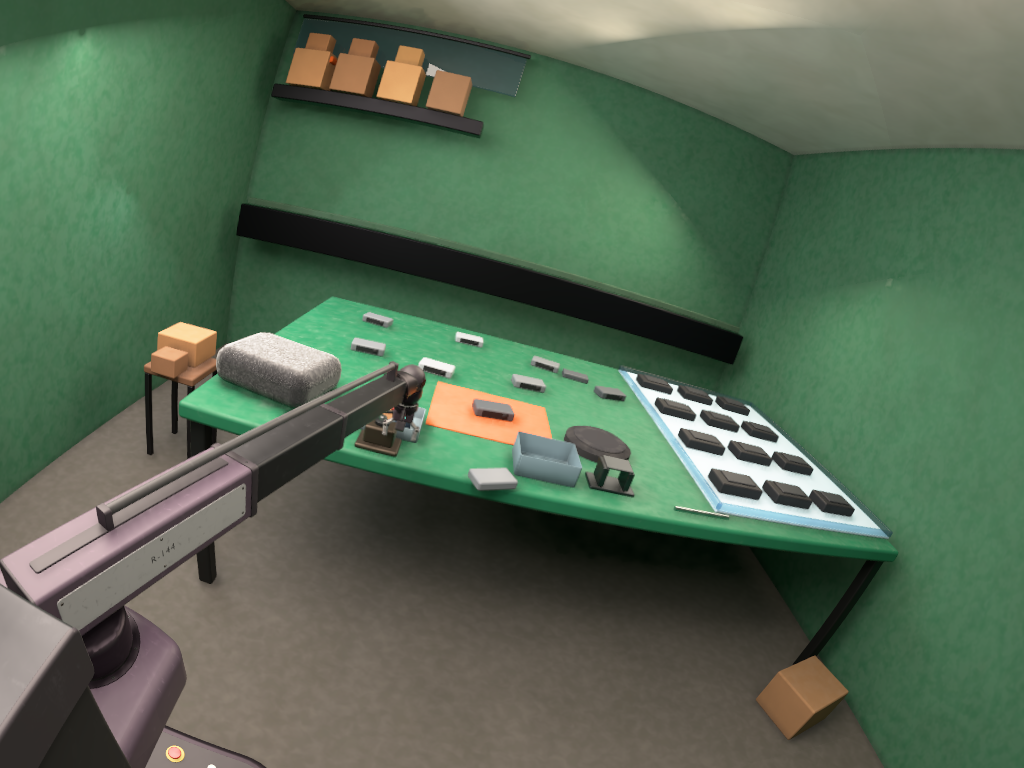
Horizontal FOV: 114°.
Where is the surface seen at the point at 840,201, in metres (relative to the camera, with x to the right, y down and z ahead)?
(2.171, -1.206, 2.782)

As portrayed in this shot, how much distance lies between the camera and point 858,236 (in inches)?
101.39

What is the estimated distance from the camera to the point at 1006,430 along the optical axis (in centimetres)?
139.8

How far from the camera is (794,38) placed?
5.430ft

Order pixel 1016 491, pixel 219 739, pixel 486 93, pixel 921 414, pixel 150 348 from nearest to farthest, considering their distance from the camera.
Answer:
1. pixel 219 739
2. pixel 1016 491
3. pixel 921 414
4. pixel 150 348
5. pixel 486 93

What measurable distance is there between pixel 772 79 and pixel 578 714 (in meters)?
3.132

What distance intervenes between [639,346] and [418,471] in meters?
2.815

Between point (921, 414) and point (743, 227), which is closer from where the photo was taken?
point (921, 414)

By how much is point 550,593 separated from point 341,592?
93.4 cm

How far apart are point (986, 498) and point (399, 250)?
11.406ft

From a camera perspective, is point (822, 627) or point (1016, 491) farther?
point (822, 627)

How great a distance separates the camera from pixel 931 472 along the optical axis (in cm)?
177.1

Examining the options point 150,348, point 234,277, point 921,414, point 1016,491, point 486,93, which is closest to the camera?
point 1016,491

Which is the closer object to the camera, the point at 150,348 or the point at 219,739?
the point at 219,739

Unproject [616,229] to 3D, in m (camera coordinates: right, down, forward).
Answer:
(0.762, -1.127, 3.594)

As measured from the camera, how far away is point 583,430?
6.375 feet

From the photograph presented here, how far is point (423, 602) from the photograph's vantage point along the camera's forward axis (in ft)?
6.409

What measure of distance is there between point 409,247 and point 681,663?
283.7 centimetres

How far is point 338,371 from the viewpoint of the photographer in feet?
5.574

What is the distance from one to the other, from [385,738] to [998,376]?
2.699m

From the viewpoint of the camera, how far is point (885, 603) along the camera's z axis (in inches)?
71.19

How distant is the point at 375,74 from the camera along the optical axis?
2.935m

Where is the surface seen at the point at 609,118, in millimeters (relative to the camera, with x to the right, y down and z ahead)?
(697, -1899, 3310)
